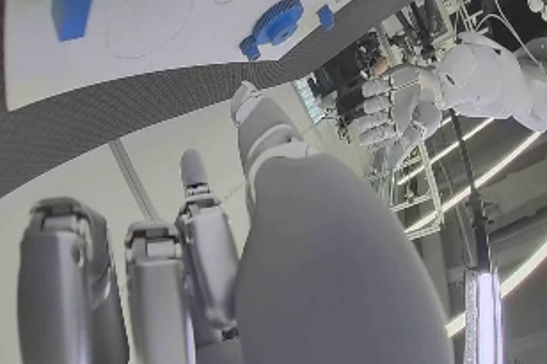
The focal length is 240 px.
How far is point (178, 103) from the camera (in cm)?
34.1
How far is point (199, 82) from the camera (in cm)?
31.8
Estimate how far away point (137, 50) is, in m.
0.156
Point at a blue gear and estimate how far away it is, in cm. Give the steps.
Pixel: (277, 25)
Opposite edges: (258, 43), (300, 2)
Span in the image = √((300 − 258)² + (43 − 2)²) = 59 px
Actual span ≈ 6.0 cm
Distance = focal length × actual span / span in the image = 240 × 6.0 / 59 = 24.4 cm
